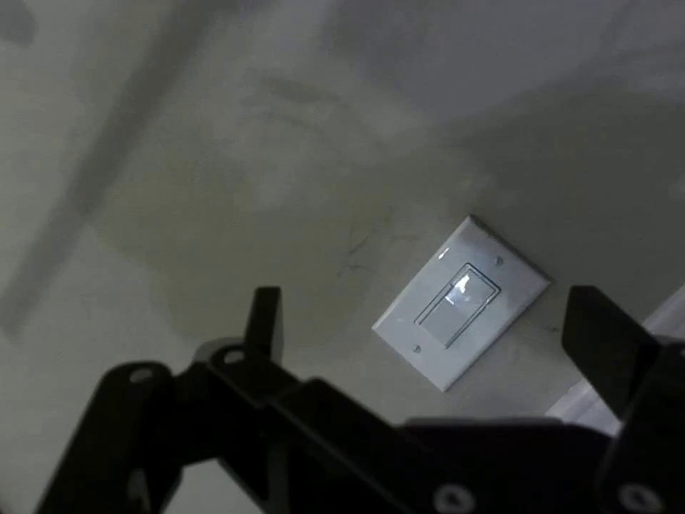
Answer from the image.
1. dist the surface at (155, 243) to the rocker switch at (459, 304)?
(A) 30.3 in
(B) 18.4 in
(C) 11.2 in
(C)
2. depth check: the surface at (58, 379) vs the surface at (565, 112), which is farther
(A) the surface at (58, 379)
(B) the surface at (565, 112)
(A)
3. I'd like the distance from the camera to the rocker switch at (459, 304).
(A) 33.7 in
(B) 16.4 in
(B)
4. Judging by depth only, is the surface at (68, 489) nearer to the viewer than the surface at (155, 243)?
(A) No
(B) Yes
(B)
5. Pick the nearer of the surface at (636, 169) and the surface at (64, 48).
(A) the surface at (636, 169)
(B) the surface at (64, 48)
(A)
